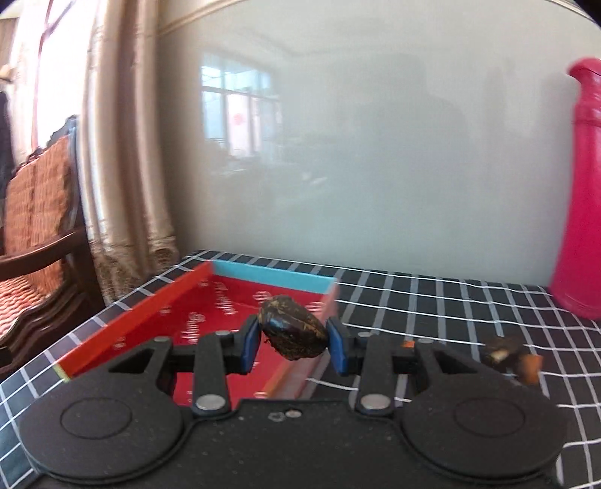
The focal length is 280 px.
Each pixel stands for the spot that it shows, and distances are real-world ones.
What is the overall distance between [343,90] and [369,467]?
47.4cm

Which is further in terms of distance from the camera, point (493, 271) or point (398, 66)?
point (493, 271)

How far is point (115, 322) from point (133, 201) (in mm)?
405

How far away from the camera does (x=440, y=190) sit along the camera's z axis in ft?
1.283

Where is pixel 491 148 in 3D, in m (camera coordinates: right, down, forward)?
(0.303, -0.166, 0.332)

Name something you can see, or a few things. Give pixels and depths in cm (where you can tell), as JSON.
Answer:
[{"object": "red box", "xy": [150, 312], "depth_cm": 26.2}, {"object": "pink jug", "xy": [580, 211]}, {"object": "beige curtain", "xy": [124, 151], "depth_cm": 48.7}]

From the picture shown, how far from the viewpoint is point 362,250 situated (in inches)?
18.81

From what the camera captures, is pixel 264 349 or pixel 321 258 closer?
pixel 264 349

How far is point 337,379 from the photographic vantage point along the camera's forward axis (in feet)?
0.772

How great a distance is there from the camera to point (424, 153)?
0.382 metres

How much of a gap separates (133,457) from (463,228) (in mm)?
476

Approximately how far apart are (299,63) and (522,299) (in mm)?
525

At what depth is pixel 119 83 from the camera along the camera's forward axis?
1.398 ft

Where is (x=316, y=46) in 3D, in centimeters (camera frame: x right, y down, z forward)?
(3.7, -35.5, 37.9)

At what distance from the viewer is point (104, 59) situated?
374mm

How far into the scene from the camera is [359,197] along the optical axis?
45.0 cm

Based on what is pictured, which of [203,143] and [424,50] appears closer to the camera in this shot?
[424,50]

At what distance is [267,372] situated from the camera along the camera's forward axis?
0.245 meters
